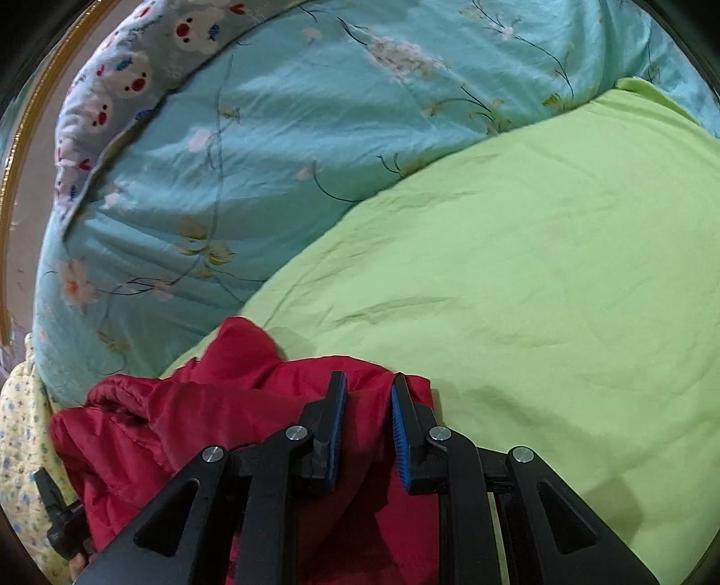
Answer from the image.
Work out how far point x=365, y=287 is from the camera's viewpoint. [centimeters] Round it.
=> 23 cm from the camera.
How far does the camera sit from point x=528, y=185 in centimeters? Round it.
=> It's roughly 19 cm from the lens.
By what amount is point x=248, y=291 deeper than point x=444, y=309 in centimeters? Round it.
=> Close to 14 cm.
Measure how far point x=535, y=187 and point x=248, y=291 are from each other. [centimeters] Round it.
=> Roughly 33 cm.
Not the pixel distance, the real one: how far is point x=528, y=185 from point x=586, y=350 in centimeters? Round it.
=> Around 15 cm.
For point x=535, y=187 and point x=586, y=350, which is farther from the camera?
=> Point x=535, y=187.
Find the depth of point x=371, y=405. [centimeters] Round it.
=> Its depth is about 10 cm.
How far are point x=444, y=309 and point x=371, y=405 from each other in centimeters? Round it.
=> Around 10 cm, point to point.
